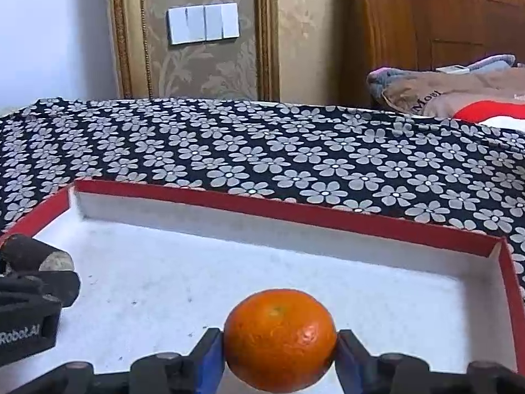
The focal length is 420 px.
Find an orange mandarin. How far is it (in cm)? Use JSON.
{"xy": [281, 341], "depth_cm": 13.0}
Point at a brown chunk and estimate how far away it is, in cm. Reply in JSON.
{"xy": [36, 254], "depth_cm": 18.1}
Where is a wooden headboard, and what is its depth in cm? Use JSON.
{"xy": [459, 18], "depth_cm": 116.8}
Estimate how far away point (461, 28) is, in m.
1.185
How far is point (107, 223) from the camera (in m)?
0.310
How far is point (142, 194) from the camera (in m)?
0.291
